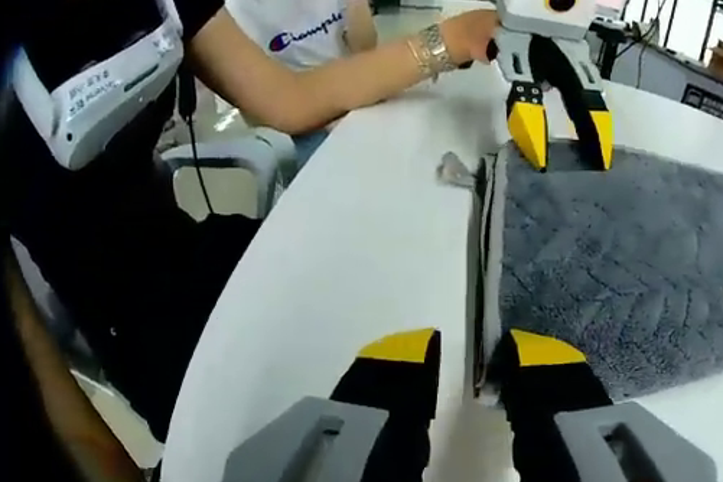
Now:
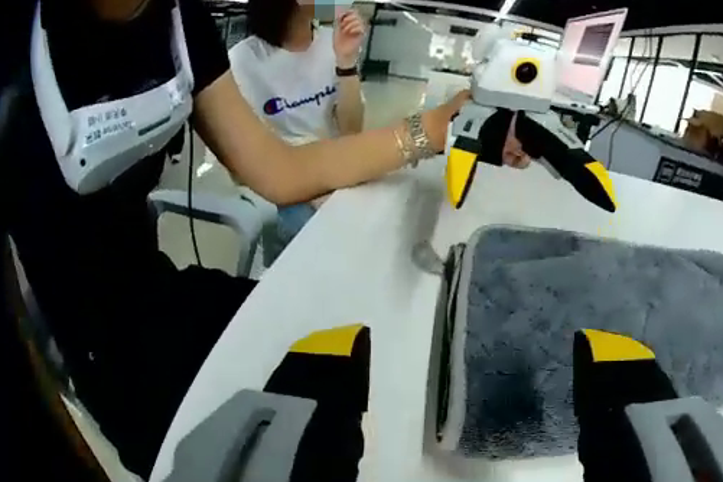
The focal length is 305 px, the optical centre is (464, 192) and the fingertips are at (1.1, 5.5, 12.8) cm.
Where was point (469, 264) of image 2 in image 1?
[503, 177]
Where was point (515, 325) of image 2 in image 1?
[560, 246]
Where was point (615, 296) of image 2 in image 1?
[662, 216]
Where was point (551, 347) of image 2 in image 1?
[602, 272]
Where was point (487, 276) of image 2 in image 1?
[523, 189]
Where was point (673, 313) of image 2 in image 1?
[721, 241]
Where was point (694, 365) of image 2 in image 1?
out of view
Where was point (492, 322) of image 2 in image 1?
[532, 245]
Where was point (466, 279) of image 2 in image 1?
[501, 195]
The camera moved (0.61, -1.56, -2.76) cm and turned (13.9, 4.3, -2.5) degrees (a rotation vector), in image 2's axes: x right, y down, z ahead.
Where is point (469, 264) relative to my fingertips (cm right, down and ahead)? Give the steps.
In image 1: (503, 177)
Lens distortion: too large to triangulate
Depth by eye: about 22.5 cm
Right of the camera = (x - centre x) * depth / focal length = (469 - 464) * 22.5 / 305 = 0.4 cm
Down from the camera = (y - centre y) * depth / focal length = (264 - 192) * 22.5 / 305 = 5.3 cm
Offset = (right, down, depth) - fingertips = (0.4, 5.3, 22.5) - (1.1, 5.5, 12.8) = (-0.7, -0.2, 9.7) cm
Between the fingers? no
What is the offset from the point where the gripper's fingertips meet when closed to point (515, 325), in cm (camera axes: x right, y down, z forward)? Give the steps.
In image 1: (560, 246)
Lens distortion: small
Without the rotation = (560, 246) rotated by (-13.9, -4.3, 2.5) degrees = (537, 329)
Disparity in x = 537 - 515 = 22 px
Pixels from centre = 537 - 464 = 73 px
Depth = (focal length * move right - pixels from centre * move ahead) / disparity = (305 * 0.61 - 73 * (-2.76)) / 22 = (186.05 - (-201.48)) / 22 = 387.53 / 22 = 17.6 cm
Right of the camera: about 3.2 cm
Down from the camera: about 8.3 cm
Offset = (right, down, depth) - fingertips = (3.2, 8.3, 17.6) - (1.1, 5.5, 12.8) = (2.1, 2.8, 4.8) cm
Between the fingers? no
